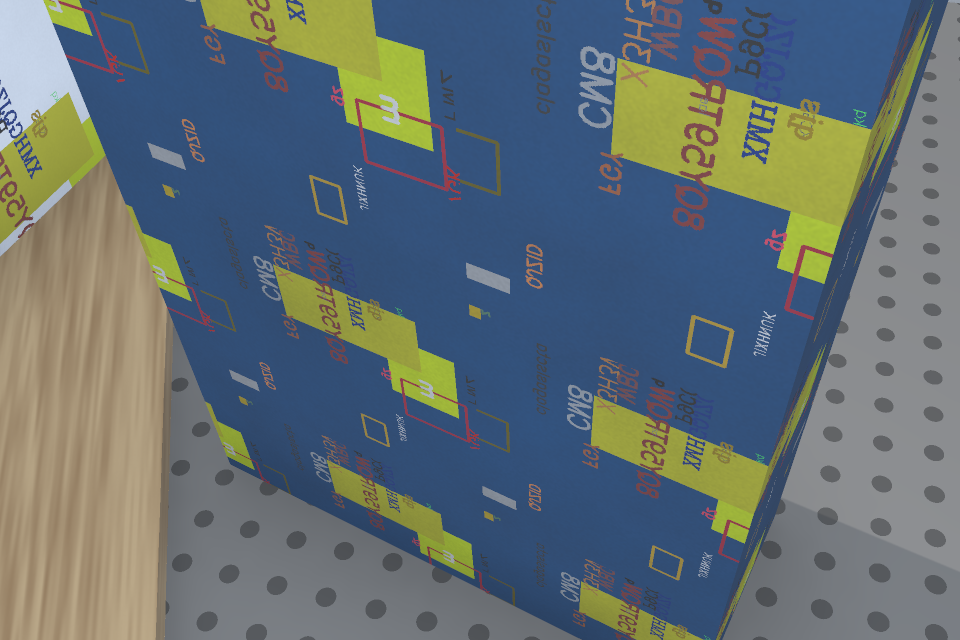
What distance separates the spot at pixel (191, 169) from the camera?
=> about 212 millimeters
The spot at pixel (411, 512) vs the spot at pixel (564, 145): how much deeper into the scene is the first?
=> about 120 millimeters
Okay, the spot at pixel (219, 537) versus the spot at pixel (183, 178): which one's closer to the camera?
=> the spot at pixel (183, 178)
